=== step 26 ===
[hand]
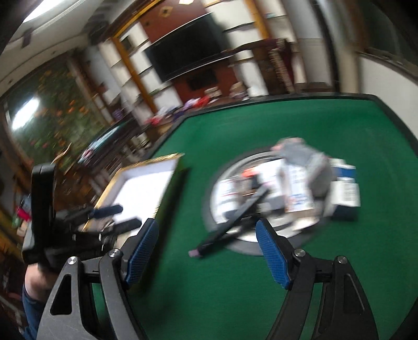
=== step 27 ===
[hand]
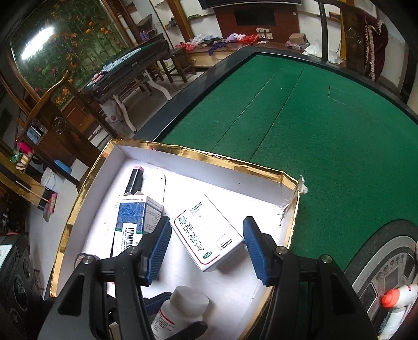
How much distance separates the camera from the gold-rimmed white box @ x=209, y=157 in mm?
approximately 137 millimetres
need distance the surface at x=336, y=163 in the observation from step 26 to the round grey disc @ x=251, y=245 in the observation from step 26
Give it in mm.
approximately 171 millimetres
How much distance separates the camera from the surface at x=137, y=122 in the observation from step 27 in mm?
approximately 1666 millimetres
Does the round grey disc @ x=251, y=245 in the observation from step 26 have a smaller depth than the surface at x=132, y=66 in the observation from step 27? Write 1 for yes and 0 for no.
1
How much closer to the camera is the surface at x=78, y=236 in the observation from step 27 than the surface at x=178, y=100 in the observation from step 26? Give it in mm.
2316 millimetres
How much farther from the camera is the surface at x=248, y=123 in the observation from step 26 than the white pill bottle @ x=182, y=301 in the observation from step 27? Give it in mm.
329 millimetres
